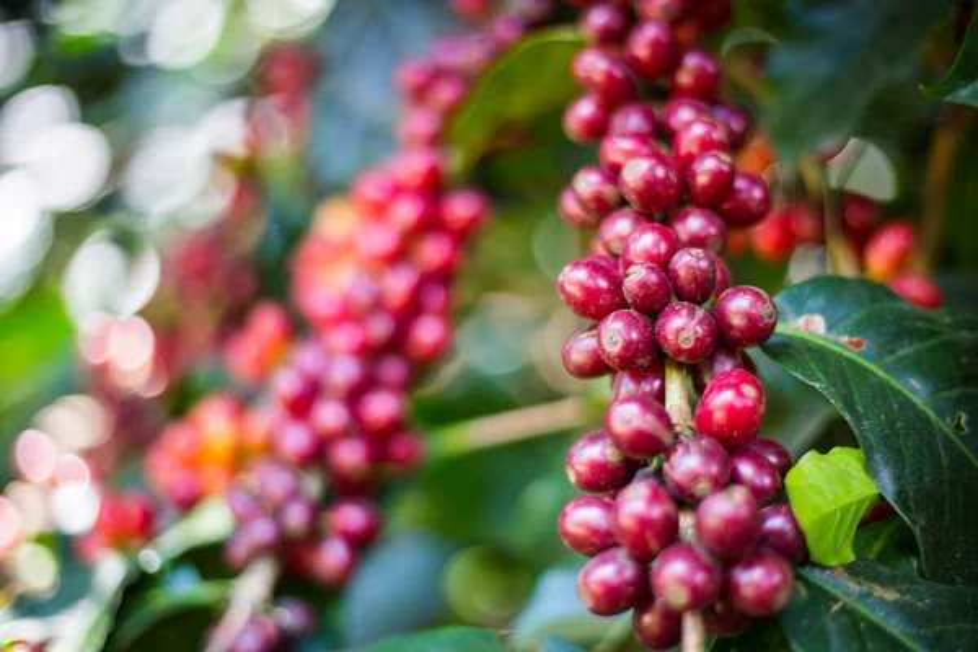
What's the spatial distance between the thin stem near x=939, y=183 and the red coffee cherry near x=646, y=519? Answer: around 186 mm
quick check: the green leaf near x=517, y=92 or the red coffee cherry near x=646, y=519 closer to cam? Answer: the red coffee cherry
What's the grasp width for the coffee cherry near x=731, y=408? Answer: around 14 mm
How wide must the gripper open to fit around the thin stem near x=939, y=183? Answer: around 7 mm
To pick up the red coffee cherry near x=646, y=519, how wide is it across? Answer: around 14 mm
